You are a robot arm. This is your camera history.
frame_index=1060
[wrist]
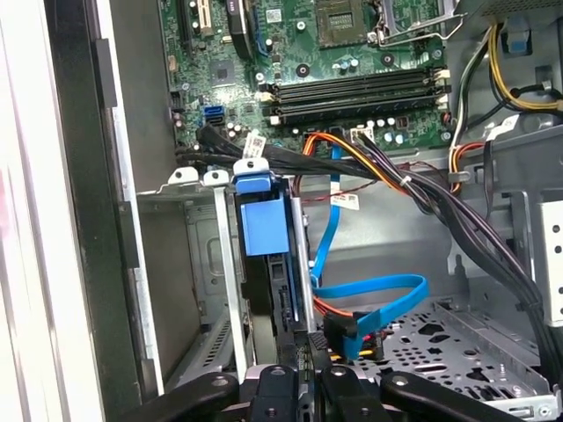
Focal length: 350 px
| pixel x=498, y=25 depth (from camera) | 29 centimeters |
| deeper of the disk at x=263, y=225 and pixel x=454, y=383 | pixel x=454, y=383 |
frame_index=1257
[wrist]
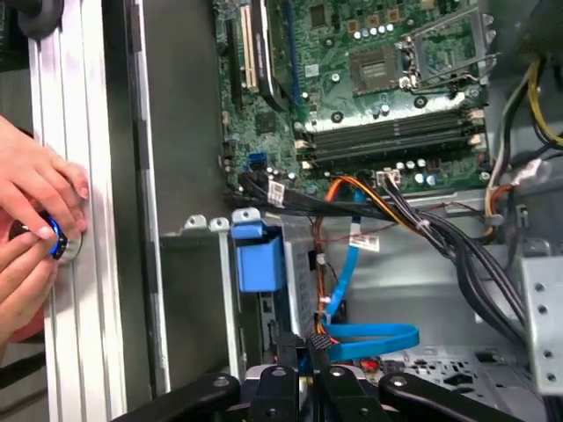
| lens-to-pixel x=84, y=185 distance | 44 centimeters |
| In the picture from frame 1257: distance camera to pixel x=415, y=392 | 10 centimeters |
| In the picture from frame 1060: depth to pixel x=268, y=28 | 31 centimeters |
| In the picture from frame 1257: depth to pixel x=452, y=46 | 30 centimeters |
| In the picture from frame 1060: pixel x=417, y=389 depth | 10 centimeters |
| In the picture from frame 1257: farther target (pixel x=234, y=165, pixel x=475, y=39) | pixel x=234, y=165 |
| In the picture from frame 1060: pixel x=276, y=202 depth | 17 centimeters |
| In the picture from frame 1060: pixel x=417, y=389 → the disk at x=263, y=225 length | 10 centimeters |
